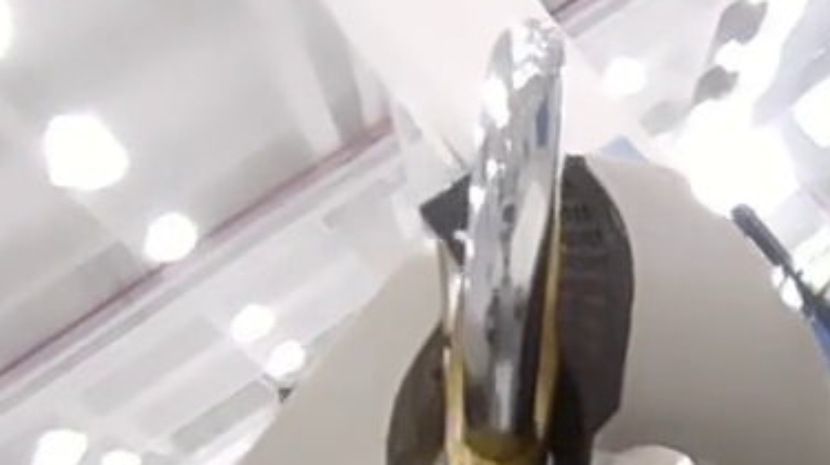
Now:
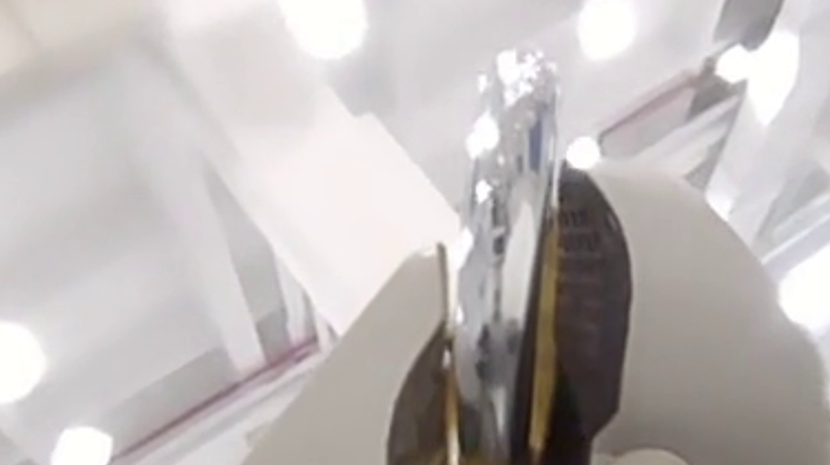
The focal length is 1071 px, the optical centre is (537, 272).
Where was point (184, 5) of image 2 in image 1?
out of view
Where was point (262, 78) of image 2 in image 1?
out of view
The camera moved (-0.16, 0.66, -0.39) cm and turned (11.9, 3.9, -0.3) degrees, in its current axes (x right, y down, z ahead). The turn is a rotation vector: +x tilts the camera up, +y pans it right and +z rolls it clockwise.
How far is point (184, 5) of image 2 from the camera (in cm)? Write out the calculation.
Same point in image 1: out of view, so can't triangulate
Depth by eye ≈ 295.8 cm
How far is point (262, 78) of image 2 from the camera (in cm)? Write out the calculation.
Same point in image 1: out of view, so can't triangulate
Depth by eye ≈ 305.2 cm
